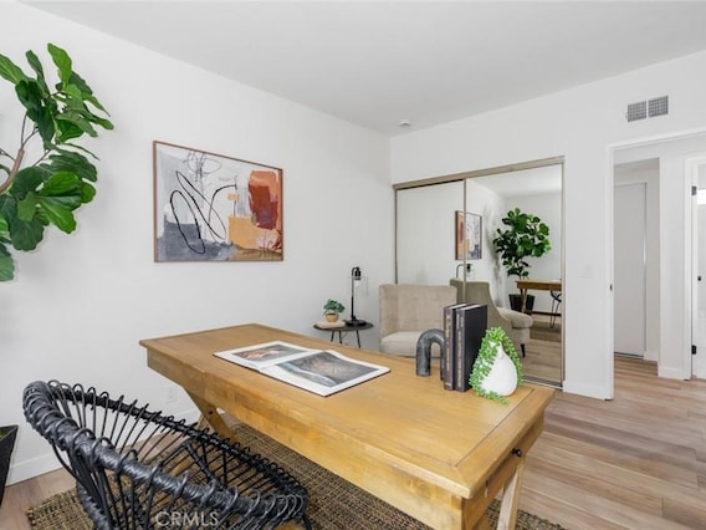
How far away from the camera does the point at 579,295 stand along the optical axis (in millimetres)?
3264

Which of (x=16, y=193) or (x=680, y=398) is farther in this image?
(x=680, y=398)

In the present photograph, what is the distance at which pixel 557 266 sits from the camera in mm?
3423

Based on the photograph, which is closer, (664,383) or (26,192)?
(26,192)

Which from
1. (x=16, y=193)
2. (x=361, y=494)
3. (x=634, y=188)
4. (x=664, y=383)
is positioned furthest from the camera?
(x=634, y=188)

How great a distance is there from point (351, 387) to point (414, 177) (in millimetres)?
3421

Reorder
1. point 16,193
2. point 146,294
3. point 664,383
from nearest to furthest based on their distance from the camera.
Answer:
1. point 16,193
2. point 146,294
3. point 664,383

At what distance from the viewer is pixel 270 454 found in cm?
219

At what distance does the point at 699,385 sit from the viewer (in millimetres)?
3571

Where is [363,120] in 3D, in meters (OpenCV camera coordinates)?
(0.10, -1.47, 3.84)

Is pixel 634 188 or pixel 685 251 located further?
pixel 634 188

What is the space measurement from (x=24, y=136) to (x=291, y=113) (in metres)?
1.96

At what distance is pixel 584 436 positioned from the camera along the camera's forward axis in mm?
2528

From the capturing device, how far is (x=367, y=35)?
7.86ft

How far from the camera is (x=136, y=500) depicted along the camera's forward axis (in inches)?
37.2

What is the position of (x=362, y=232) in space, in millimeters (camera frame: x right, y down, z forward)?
(93, -352, 4042)

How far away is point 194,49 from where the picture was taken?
249cm

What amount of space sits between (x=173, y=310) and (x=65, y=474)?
1054mm

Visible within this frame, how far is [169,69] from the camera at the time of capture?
8.38 feet

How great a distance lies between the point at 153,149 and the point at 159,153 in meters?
0.04

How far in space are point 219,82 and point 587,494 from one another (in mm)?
3451

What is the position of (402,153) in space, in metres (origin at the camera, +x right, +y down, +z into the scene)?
(0.56, -1.28, 4.36)

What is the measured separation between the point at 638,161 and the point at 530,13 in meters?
2.63
